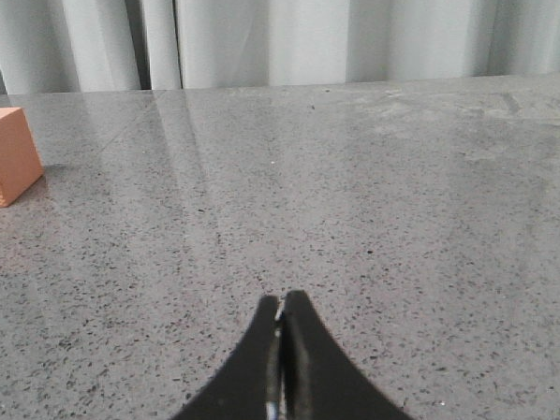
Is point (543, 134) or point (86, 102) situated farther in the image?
point (86, 102)

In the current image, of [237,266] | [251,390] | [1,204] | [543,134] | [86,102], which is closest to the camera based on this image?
[251,390]

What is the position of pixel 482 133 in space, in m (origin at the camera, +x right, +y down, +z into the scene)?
(0.194, -0.074, 0.442)

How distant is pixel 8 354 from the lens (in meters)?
0.220

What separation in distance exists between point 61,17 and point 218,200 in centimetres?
46.0

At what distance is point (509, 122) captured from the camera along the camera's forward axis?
18.28 inches

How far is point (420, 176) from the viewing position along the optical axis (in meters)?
0.367

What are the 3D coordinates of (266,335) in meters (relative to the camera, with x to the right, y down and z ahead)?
(-0.003, 0.024, 0.091)

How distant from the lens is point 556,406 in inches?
7.13

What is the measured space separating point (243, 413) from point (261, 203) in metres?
0.276

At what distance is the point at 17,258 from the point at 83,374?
0.121 metres

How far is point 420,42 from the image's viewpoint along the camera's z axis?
0.617 meters

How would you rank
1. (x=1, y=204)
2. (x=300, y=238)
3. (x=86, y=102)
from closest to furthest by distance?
(x=300, y=238)
(x=1, y=204)
(x=86, y=102)

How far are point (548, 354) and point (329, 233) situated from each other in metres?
0.136

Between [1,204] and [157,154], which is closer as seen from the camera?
[1,204]

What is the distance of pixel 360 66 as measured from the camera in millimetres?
633

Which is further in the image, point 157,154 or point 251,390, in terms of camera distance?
point 157,154

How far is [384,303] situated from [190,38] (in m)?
0.501

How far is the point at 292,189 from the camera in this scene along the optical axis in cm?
35.8

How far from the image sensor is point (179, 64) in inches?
25.32

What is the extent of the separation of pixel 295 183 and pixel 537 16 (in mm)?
455

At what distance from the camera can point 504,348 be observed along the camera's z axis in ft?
0.682

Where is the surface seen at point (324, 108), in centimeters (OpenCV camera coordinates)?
(5.3, -12.0, 54.2)
